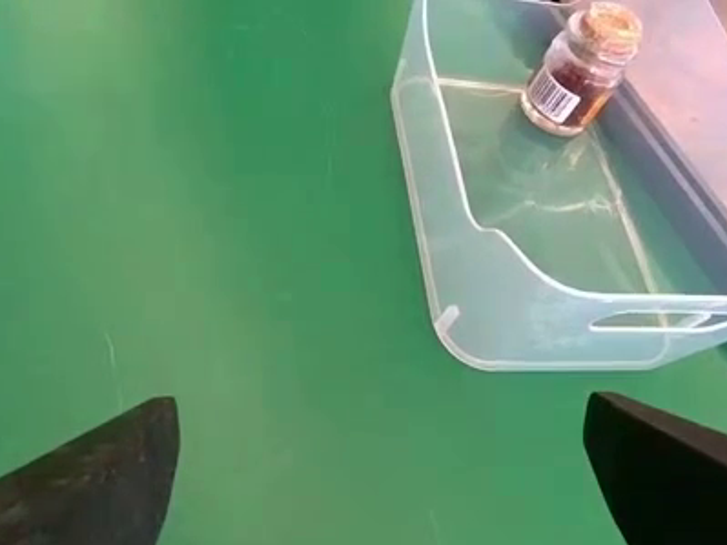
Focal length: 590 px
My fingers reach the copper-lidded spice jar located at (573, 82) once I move 5 inches right, 3 inches up and 9 inches forward.
